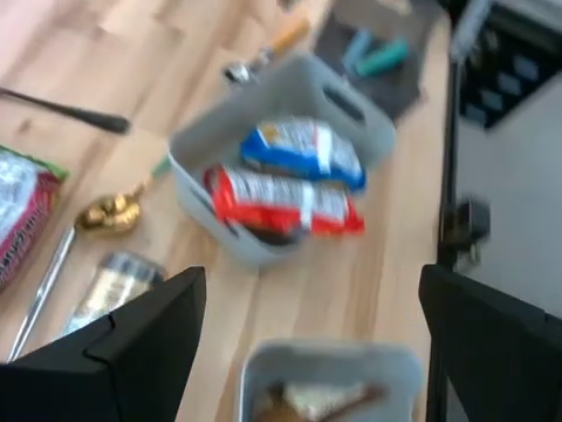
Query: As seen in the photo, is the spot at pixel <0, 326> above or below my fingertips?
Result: Below.
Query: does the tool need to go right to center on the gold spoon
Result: No.
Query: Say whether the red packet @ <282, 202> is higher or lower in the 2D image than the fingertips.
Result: Higher.
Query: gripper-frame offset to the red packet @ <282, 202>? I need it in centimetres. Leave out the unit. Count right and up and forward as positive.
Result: -0.9, -3.1, 16.7
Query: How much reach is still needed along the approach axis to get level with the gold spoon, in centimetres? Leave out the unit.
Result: 20.5
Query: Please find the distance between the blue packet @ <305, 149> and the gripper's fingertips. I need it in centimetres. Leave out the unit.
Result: 21.3
